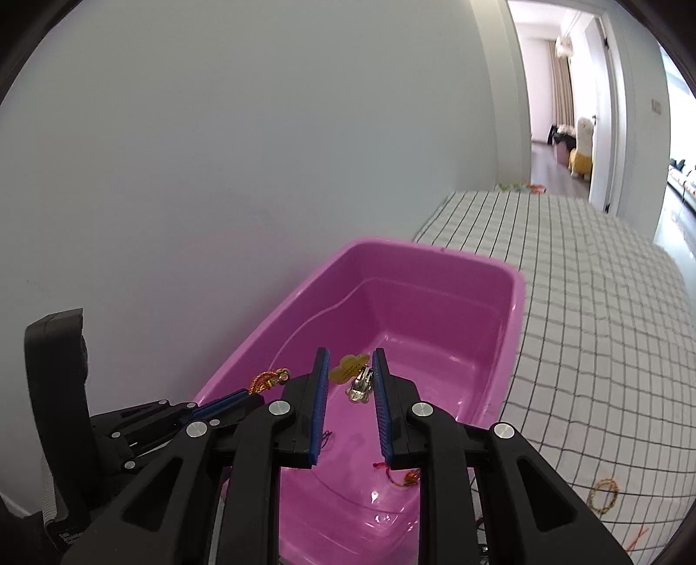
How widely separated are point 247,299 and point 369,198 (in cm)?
29.8

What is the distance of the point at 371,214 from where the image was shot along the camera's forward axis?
50.2 cm

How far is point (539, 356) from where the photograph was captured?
348mm

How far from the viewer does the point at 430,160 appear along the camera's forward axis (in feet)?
2.129

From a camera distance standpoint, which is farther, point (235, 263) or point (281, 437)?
point (235, 263)

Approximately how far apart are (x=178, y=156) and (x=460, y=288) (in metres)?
0.362

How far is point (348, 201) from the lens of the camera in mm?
439

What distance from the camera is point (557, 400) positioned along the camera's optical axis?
0.286 m

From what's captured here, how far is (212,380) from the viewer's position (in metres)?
0.247

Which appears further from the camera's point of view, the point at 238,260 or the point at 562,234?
the point at 562,234

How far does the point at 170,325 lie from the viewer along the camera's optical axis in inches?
10.03

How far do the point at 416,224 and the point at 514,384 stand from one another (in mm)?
474

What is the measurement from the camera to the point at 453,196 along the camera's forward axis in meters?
0.812

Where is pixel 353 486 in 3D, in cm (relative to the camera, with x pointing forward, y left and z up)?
(28.6, -0.6, -24.8)

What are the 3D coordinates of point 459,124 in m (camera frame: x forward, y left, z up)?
(0.779, -0.408, 0.638)

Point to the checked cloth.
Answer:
(587,304)

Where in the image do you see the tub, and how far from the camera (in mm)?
(513, 278), 245 mm

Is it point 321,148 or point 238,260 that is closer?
point 238,260

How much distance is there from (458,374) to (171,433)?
37.3cm
